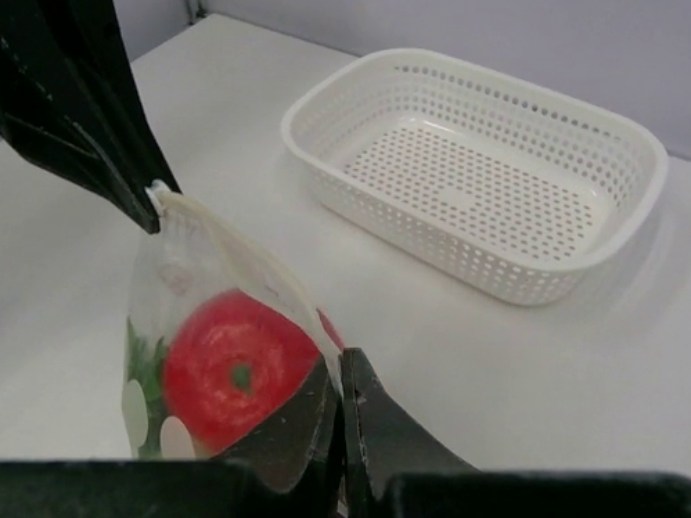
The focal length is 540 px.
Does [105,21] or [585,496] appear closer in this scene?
[585,496]

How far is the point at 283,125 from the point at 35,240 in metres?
0.299

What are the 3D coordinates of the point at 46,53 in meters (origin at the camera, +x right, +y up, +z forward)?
(-0.115, 0.079, 0.214)

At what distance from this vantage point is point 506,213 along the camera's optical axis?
573 millimetres

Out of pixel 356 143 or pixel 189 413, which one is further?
pixel 356 143

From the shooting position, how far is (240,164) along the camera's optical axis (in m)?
0.660

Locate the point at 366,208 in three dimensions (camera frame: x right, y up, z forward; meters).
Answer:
(0.020, 0.048, 0.526)

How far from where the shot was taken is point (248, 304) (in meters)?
0.214

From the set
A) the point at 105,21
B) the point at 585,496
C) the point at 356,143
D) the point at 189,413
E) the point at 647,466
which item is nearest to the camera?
the point at 585,496

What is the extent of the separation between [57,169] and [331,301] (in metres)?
0.295

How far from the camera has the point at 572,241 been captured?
54.1 centimetres

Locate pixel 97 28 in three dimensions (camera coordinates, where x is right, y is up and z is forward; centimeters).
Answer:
(-10.1, 9.4, 22.5)

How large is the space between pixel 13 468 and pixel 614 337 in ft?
1.675

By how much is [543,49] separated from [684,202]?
243 millimetres

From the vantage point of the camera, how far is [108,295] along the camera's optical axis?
0.536 m

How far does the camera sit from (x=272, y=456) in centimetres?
7.6

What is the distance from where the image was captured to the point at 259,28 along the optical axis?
0.889 m

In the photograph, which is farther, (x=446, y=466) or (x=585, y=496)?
(x=446, y=466)

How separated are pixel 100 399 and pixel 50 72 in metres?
0.323

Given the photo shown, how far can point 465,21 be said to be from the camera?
691 mm

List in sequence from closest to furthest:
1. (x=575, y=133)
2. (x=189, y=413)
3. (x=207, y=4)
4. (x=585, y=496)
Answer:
(x=585, y=496), (x=189, y=413), (x=575, y=133), (x=207, y=4)

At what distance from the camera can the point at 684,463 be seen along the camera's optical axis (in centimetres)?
39.4

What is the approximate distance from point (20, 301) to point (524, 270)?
0.479 m
